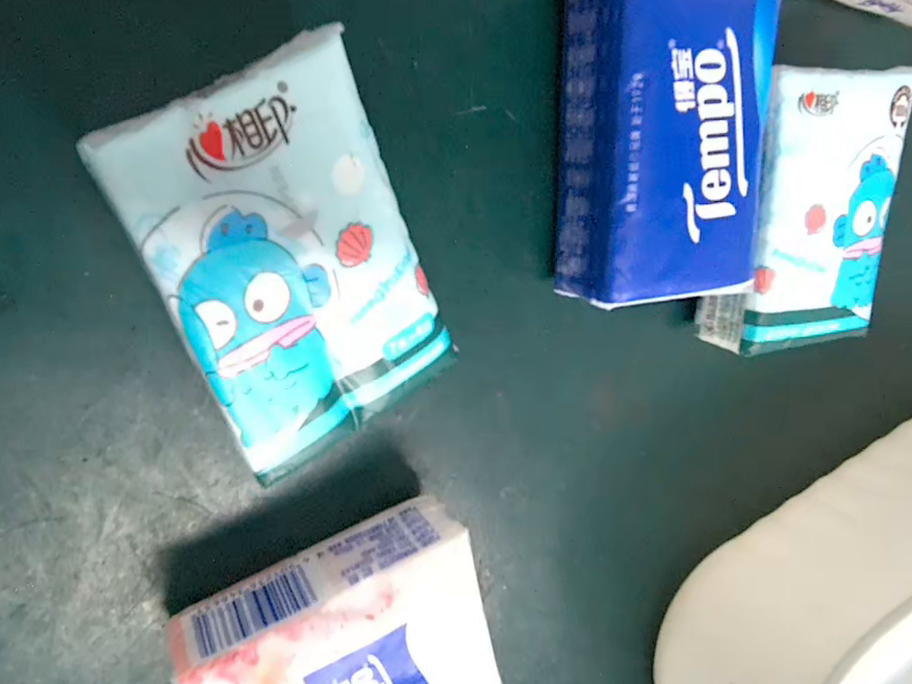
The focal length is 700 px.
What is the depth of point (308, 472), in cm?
17.9
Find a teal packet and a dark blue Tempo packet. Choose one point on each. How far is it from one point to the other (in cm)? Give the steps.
Teal packet: pixel (241, 181), depth ≈ 12.7 cm
Dark blue Tempo packet: pixel (672, 38), depth ≈ 15.9 cm
Gap across the image ≈ 9.9 cm
Depth gap = 15.9 − 12.7 = 3.2 cm
Distance = √(gap across the image² + depth gap²) = √(9.9² + 3.2²) = 10.4 cm
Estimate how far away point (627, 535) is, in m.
0.229
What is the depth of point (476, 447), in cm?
19.7
